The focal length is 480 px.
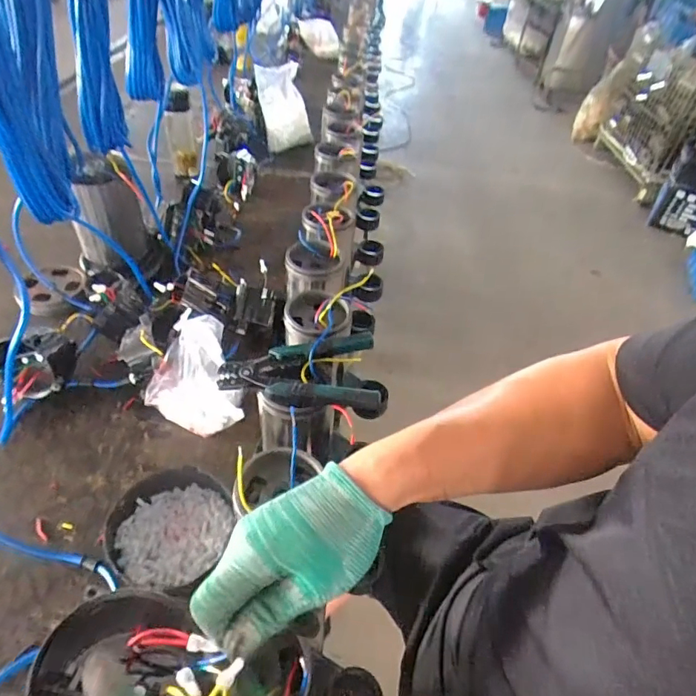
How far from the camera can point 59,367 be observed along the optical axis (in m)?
0.705

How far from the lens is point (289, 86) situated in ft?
4.403

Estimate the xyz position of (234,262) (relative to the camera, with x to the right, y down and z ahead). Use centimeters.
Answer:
(-23.5, -17.7, 98.2)

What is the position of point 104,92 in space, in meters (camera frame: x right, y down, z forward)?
(-0.327, -0.343, 0.639)

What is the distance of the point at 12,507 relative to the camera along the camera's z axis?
587 mm

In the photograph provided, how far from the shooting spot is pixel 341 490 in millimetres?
311

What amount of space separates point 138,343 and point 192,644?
0.494 m

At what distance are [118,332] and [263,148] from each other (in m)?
0.847

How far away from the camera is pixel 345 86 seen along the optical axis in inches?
49.73

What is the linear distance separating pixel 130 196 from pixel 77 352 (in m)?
0.281

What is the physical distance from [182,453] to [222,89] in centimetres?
131.4

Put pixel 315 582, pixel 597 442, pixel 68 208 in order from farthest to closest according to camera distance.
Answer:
pixel 68 208 > pixel 597 442 > pixel 315 582

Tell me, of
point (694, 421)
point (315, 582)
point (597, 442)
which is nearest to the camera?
point (694, 421)

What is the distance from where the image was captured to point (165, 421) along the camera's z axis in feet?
2.310

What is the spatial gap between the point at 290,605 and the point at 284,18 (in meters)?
2.544

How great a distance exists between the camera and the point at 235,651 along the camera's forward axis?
28.4cm

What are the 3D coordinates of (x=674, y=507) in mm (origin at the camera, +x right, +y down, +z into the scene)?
(150, 73, 218)

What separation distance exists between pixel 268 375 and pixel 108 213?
49.2 cm

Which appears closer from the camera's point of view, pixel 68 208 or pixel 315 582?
pixel 315 582

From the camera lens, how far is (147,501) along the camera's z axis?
0.603m

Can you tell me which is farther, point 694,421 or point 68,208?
point 68,208

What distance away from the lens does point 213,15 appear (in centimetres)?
104.7

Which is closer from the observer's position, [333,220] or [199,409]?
[199,409]
